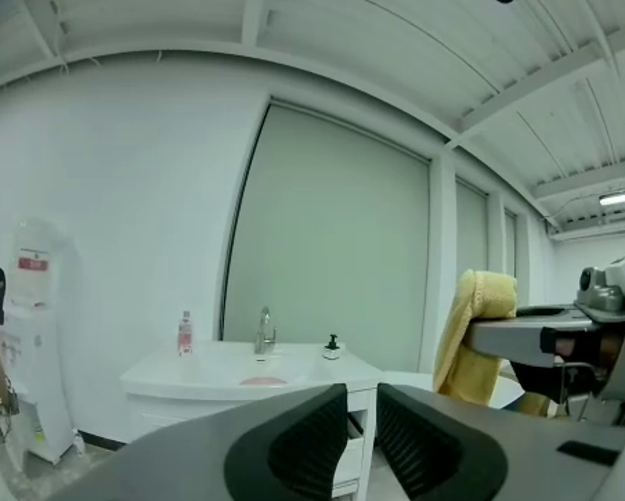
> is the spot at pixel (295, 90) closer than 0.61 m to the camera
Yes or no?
no
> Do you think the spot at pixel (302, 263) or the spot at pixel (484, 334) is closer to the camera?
the spot at pixel (484, 334)
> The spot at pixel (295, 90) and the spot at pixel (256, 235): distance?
about 1.19 m
